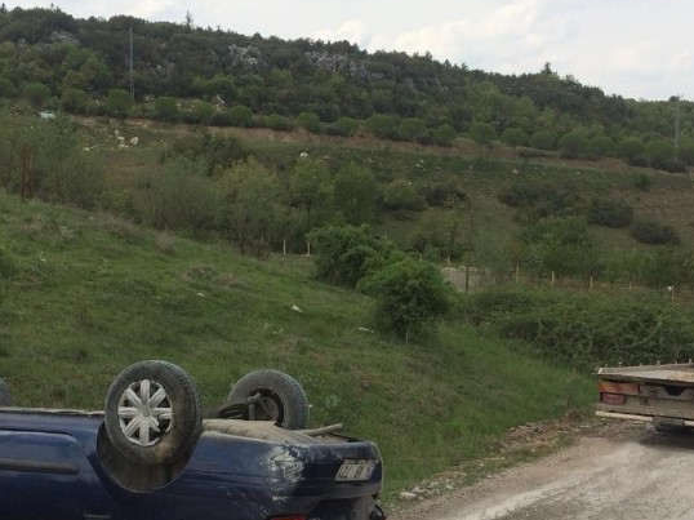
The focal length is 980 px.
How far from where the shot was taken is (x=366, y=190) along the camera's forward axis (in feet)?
164

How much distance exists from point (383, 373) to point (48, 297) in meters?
5.59

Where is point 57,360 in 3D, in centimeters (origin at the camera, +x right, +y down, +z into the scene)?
(-370, 128, 1233)

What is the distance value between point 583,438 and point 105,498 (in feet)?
34.6

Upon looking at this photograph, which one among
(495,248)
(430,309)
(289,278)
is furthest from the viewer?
(495,248)

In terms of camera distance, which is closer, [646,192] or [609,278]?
[609,278]

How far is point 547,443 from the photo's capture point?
547 inches

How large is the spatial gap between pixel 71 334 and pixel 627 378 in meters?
7.96

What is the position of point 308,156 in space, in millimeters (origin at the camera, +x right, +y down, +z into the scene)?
(-2494, -6611, 64247)

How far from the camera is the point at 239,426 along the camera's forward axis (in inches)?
227

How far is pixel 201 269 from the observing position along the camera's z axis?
21476 millimetres

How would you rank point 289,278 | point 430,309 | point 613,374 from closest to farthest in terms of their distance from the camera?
point 613,374 → point 430,309 → point 289,278

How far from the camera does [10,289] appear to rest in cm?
1553

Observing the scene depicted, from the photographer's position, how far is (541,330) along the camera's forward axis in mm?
23296

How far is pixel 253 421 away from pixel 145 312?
10278 mm

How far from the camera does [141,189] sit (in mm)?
33747

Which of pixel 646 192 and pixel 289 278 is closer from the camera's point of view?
pixel 289 278

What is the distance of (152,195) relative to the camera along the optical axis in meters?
33.1

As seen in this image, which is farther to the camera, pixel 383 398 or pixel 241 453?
pixel 383 398

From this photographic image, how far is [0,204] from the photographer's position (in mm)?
23378

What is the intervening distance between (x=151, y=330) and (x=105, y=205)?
56.3 ft

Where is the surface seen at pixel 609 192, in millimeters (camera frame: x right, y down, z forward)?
(20020, -5029, 77511)

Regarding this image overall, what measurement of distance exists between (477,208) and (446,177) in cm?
743
